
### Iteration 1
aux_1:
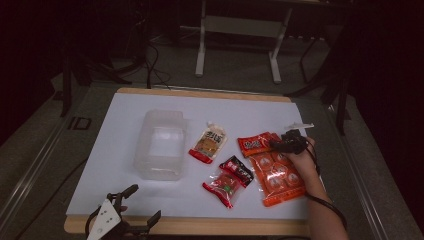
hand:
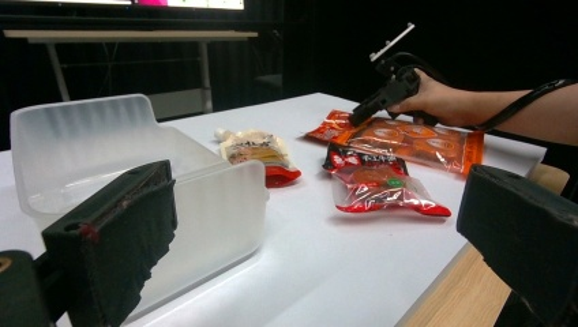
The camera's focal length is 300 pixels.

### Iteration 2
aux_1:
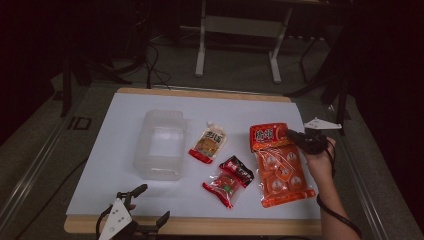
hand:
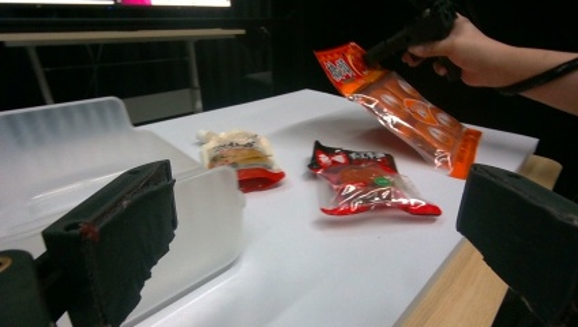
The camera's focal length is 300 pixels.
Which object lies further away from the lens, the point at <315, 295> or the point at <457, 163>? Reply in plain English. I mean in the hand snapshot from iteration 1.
Farther: the point at <457, 163>
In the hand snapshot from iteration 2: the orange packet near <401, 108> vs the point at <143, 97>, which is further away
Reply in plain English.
The point at <143, 97> is the more distant one.
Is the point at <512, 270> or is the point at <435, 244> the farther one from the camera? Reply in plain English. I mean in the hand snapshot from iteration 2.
Farther: the point at <435, 244>
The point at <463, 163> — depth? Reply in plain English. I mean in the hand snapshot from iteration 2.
I'd estimate 38.3 cm.
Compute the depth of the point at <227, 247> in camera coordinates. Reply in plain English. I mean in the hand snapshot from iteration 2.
Close to 21.1 cm.
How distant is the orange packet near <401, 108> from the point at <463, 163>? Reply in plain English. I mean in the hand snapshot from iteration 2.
I'd say 11.2 cm.
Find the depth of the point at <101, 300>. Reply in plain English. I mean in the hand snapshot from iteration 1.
Approximately 5.8 cm.
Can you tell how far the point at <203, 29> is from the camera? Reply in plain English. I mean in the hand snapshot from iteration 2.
128.6 cm from the camera.
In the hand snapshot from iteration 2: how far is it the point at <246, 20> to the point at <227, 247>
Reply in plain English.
Best guess: 139.9 cm.
